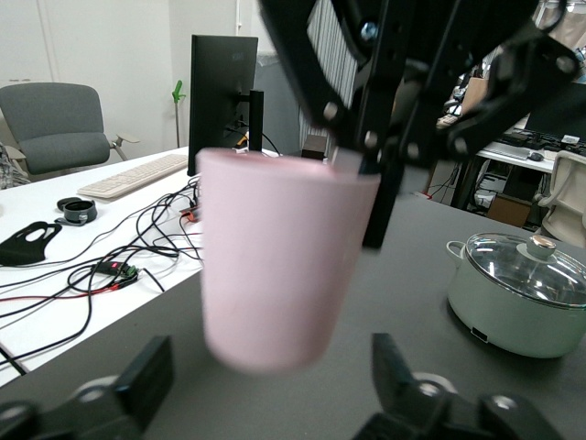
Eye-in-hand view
Query: I'd like the distance from the camera to pixel (68,194). Answer in cm.
Result: Maybe 102.5 centimetres.
Query: How far off is pixel (105,76) from whoever took this picture? Answer in cm.
Result: Maybe 212.5 centimetres.
Query: distance pixel (199,106) and pixel (68,194)
Answer in cm.
Result: roughly 52.3 centimetres
Query: What's nearer the camera in this picture, pixel (140,137) or pixel (442,376)?
Result: Pretty sure it's pixel (442,376).
Query: Assess if pixel (199,106) is at a larger distance from the camera than pixel (317,107). Answer yes or no.
Result: Yes.
